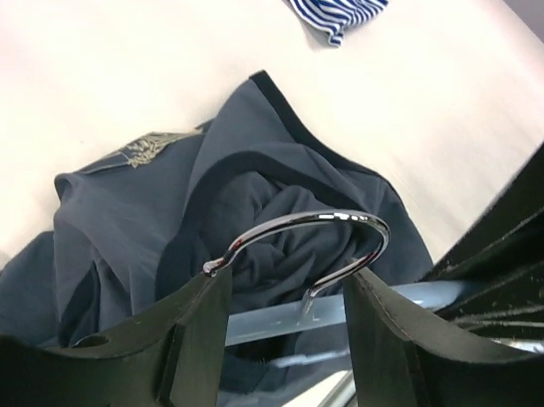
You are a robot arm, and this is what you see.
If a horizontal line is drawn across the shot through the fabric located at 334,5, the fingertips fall below it.
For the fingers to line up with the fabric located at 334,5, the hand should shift 5 centimetres to the right.
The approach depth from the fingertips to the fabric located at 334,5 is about 37 centimetres.
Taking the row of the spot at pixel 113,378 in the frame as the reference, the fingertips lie above it.
